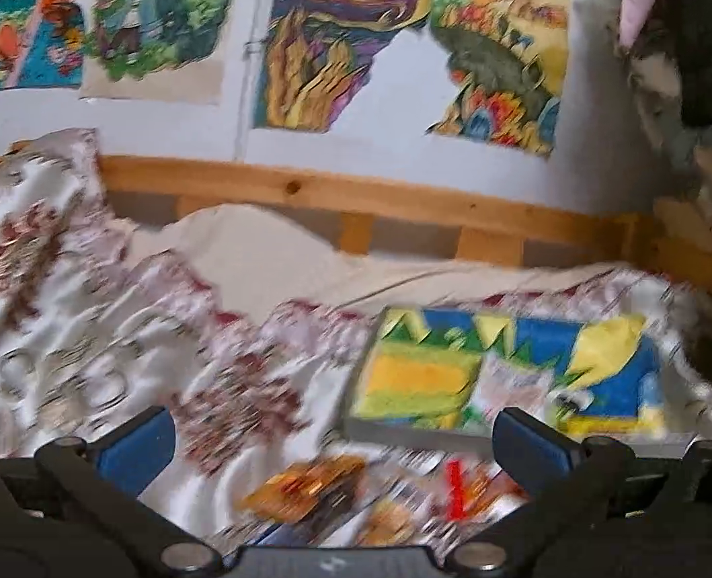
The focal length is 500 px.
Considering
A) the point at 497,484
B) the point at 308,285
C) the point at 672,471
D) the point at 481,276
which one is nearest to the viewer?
the point at 672,471

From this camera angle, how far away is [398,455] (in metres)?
0.46

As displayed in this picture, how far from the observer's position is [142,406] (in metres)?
0.41

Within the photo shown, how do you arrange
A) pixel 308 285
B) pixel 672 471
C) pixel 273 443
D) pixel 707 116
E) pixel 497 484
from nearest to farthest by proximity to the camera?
pixel 672 471, pixel 497 484, pixel 273 443, pixel 707 116, pixel 308 285

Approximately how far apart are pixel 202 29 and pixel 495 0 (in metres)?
0.50

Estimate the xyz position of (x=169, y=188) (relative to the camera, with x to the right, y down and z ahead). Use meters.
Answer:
(-0.293, -0.159, 0.737)

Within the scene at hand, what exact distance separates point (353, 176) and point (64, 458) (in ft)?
2.36

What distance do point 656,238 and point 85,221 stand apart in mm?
942

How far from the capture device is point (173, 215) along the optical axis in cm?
74.9

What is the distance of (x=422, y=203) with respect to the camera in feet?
2.57

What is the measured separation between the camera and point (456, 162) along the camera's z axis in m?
0.83

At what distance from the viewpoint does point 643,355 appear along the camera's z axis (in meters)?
0.56

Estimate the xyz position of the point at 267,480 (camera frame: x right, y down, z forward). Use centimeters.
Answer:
(-7.2, 15.9, 38.7)

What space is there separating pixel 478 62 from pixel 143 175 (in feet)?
1.93

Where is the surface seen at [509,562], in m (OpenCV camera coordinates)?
(0.021, 0.037, 0.058)

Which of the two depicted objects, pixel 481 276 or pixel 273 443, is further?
pixel 481 276

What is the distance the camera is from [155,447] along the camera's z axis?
4.66 inches

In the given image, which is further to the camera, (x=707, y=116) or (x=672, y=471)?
(x=707, y=116)

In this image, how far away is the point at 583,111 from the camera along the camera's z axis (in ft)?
2.67

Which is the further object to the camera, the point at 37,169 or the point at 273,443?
the point at 37,169

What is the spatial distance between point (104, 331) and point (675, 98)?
83.4cm

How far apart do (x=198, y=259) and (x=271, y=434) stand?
0.993ft

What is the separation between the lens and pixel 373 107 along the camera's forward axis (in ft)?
2.59
